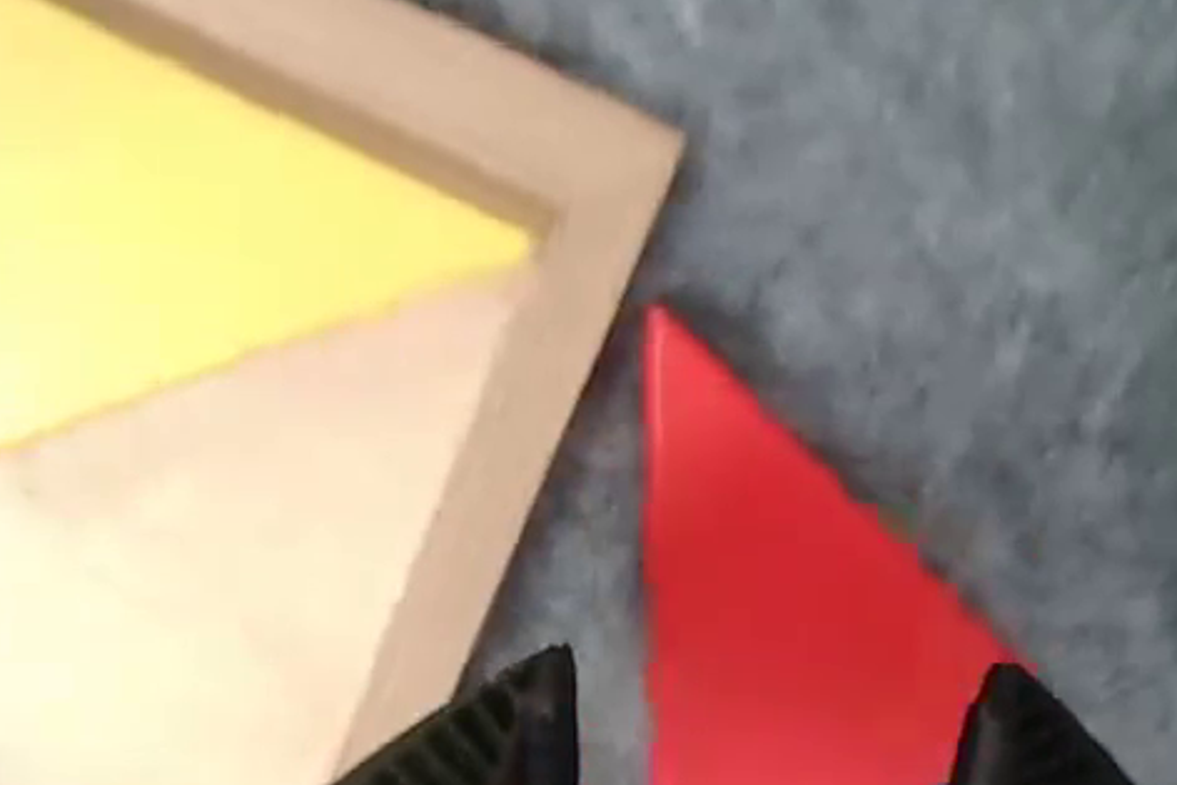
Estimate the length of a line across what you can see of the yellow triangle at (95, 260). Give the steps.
True span ≈ 4.4 cm
Endpoints: (6, 445), (187, 70)
Span in the image = √((187 - 6)² + (445 - 70)²) = 416 px
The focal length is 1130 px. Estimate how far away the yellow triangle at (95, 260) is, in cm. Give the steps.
Depth = focal length · true span / span in the image = 1130 · 4.4 / 416 = 12.0 cm
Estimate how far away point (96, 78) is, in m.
0.112
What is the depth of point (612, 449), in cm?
13.4
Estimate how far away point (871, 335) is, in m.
0.131
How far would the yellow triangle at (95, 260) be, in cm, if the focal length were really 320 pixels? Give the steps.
Depth = focal length · true span / span in the image = 320 · 4.4 / 416 = 3.4 cm
